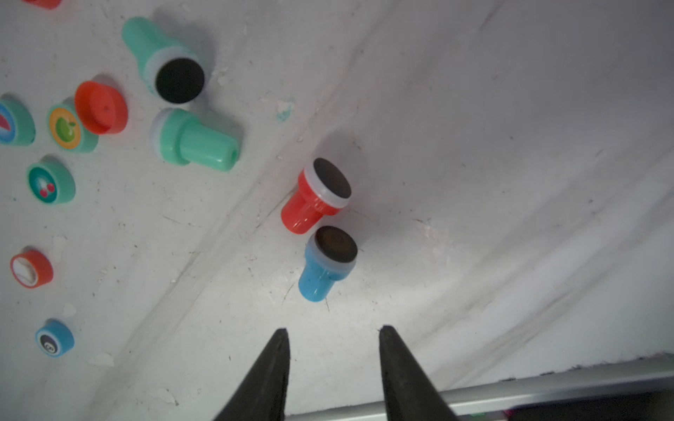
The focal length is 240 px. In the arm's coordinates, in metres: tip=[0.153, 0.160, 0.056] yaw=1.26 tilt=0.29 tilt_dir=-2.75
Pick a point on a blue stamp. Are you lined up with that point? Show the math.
Blue stamp: at (326, 263)
Going straight down, the gripper lands at: (349, 278)
Offset right in the picture ~ -0.008 m
Offset up in the picture ~ 0.021 m
Picture right, in the arm's axes = (cos(yaw), sin(yaw)) = (cos(1.26), sin(1.26)) = (0.306, 0.952)
Picture up, in the arm's axes = (-sin(yaw), cos(yaw)) = (-0.952, 0.306)
Move = offset right * picture right + offset up * picture up = -0.008 * (0.306, 0.952) + 0.021 * (-0.952, 0.306) = (-0.022, -0.001) m
Goal = tip + move = (0.153, 0.160) + (-0.022, -0.001) = (0.131, 0.159) m
Distance to move = sqrt((-0.022)**2 + (-0.001)**2) = 0.022 m
Lined up (within 0.02 m)? 0.022 >= 0.02, so no
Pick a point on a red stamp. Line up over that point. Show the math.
Red stamp: at (317, 196)
Going straight down, the gripper lands at: (349, 278)
Offset right in the picture ~ -0.012 m
Offset up in the picture ~ 0.051 m
Picture right, in the arm's axes = (cos(yaw), sin(yaw)) = (cos(1.26), sin(1.26)) = (0.306, 0.952)
Picture up, in the arm's axes = (-sin(yaw), cos(yaw)) = (-0.952, 0.306)
Move = offset right * picture right + offset up * picture up = -0.012 * (0.306, 0.952) + 0.051 * (-0.952, 0.306) = (-0.052, 0.004) m
Goal = tip + move = (0.153, 0.160) + (-0.052, 0.004) = (0.101, 0.164) m
Distance to move = sqrt((-0.052)**2 + 0.004**2) = 0.052 m
Lined up before the move (within 0.02 m)? 0.052 >= 0.02, so no
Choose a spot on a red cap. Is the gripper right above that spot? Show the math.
Red cap: at (101, 107)
Going straight down, the gripper lands at: (349, 278)
Offset right in the picture ~ -0.148 m
Offset up in the picture ~ 0.090 m
Picture right, in the arm's axes = (cos(yaw), sin(yaw)) = (cos(1.26), sin(1.26)) = (0.306, 0.952)
Picture up, in the arm's axes = (-sin(yaw), cos(yaw)) = (-0.952, 0.306)
Move = offset right * picture right + offset up * picture up = -0.148 * (0.306, 0.952) + 0.090 * (-0.952, 0.306) = (-0.131, -0.113) m
Goal = tip + move = (0.153, 0.160) + (-0.131, -0.113) = (0.022, 0.047) m
Distance to move = sqrt((-0.131)**2 + (-0.113)**2) = 0.173 m
Lined up (within 0.02 m)? 0.173 >= 0.02, so no
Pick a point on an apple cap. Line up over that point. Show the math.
Apple cap: at (68, 127)
Going straight down, the gripper lands at: (349, 278)
Offset right in the picture ~ -0.166 m
Offset up in the picture ~ 0.079 m
Picture right, in the arm's axes = (cos(yaw), sin(yaw)) = (cos(1.26), sin(1.26)) = (0.306, 0.952)
Picture up, in the arm's axes = (-sin(yaw), cos(yaw)) = (-0.952, 0.306)
Move = offset right * picture right + offset up * picture up = -0.166 * (0.306, 0.952) + 0.079 * (-0.952, 0.306) = (-0.126, -0.134) m
Goal = tip + move = (0.153, 0.160) + (-0.126, -0.134) = (0.027, 0.026) m
Distance to move = sqrt((-0.126)**2 + (-0.134)**2) = 0.184 m
Lined up before the move (within 0.02 m)? 0.184 >= 0.02, so no
